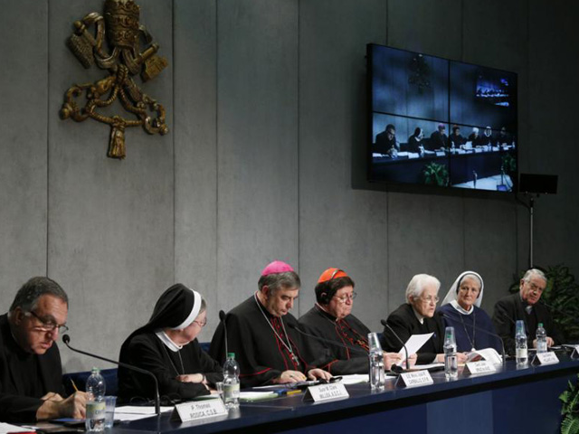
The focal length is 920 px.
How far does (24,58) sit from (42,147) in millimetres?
549

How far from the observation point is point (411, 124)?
7982mm

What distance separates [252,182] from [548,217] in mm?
4306

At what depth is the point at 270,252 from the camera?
23.3 ft

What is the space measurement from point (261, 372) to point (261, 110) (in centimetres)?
286

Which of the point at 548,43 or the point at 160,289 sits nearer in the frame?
the point at 160,289

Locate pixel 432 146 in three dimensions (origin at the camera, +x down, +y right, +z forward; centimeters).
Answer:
(-62, 127, 818)

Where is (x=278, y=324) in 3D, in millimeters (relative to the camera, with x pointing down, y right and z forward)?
(594, -63, 5125)

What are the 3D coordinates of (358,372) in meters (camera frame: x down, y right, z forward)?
(0.83, 0.37, 4.95)

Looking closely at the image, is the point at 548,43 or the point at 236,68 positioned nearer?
the point at 236,68

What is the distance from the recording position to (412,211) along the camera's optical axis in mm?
8404

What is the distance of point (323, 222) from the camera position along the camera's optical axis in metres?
7.56

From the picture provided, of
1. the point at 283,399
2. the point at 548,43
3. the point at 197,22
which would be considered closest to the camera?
the point at 283,399

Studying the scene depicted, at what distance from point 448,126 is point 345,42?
127 centimetres

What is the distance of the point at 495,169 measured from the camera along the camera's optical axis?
29.1 ft

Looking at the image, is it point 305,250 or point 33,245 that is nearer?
point 33,245

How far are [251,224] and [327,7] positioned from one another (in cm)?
204

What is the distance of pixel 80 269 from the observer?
5.85 m

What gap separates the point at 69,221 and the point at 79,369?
0.93 m

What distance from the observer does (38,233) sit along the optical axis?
18.5 ft

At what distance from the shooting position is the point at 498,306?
24.4 feet

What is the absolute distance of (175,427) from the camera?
2.92m

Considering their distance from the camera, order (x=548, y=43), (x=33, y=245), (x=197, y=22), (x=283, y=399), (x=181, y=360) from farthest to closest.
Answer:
1. (x=548, y=43)
2. (x=197, y=22)
3. (x=33, y=245)
4. (x=181, y=360)
5. (x=283, y=399)
